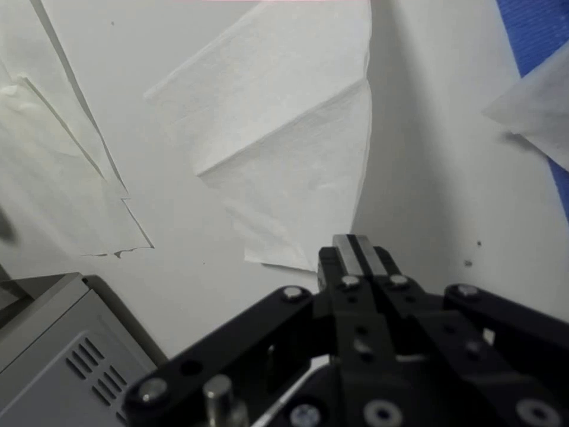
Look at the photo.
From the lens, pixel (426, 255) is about 282 mm away.
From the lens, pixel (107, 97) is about 323 mm away.
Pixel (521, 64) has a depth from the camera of 196 mm.
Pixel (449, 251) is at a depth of 273 mm.
